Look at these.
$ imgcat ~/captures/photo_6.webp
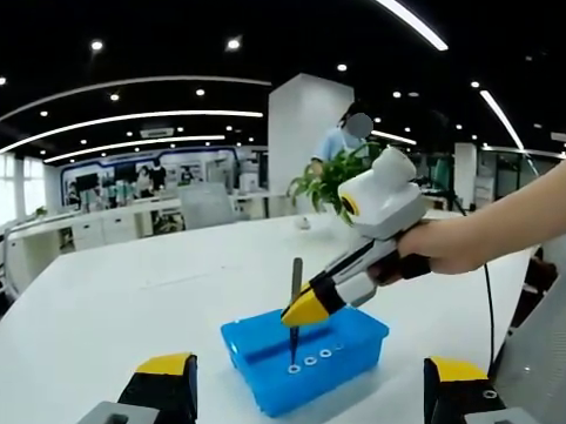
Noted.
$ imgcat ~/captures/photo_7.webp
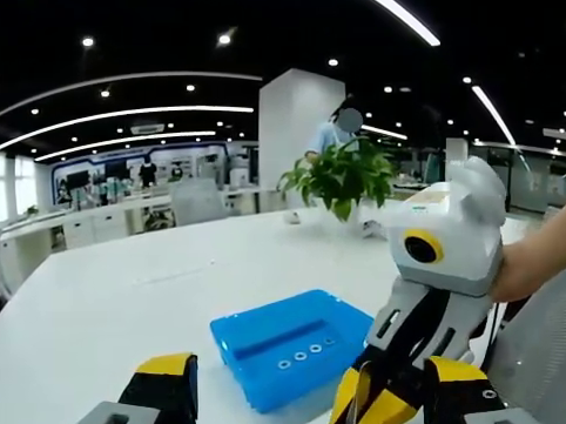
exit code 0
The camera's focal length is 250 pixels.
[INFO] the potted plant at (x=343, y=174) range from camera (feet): 2.4
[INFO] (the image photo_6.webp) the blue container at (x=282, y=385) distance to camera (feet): 0.6
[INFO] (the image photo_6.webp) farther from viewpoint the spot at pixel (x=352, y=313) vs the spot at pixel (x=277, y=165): spot at pixel (x=277, y=165)
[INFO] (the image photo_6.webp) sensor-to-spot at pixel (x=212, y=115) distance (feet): 16.5
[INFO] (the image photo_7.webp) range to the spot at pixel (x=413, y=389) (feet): 0.3
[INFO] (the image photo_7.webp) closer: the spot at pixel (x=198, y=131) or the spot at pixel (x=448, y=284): spot at pixel (x=448, y=284)
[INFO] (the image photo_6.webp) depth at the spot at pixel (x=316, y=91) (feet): 10.9
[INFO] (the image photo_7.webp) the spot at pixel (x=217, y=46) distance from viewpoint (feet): 8.8
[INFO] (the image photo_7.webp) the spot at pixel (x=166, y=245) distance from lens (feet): 2.6
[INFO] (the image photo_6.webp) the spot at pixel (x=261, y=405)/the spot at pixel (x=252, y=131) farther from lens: spot at pixel (x=252, y=131)
